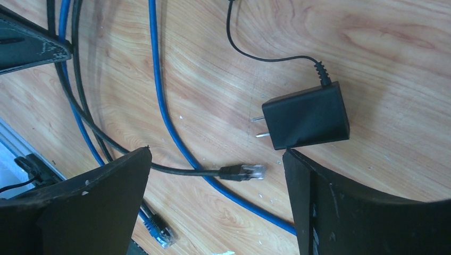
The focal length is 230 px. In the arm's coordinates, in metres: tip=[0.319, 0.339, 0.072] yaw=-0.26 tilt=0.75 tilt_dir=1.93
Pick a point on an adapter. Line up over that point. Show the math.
Adapter: at (306, 116)
Spot straight below the gripper: (247, 130)
Error right in the image: about 0.051 m
Error up in the image: about 0.024 m
Image right, in the arm's axes = (cos(yaw), sin(yaw)) = (cos(-0.26), sin(-0.26)) = (0.966, -0.257)
Image up, in the arm's axes = (-sin(yaw), cos(yaw)) = (0.257, 0.966)
Move = error right * image right + error up * image up = 0.051 * (0.966, -0.257) + 0.024 * (0.257, 0.966) = (0.055, 0.010) m
Goal = tip + move = (0.319, 0.339) + (0.055, 0.010) = (0.374, 0.349) m
Length of the move = sqrt(0.055^2 + 0.010^2) = 0.056 m
Lined up to begin with (within 0.02 m)? 0.056 >= 0.02, so no
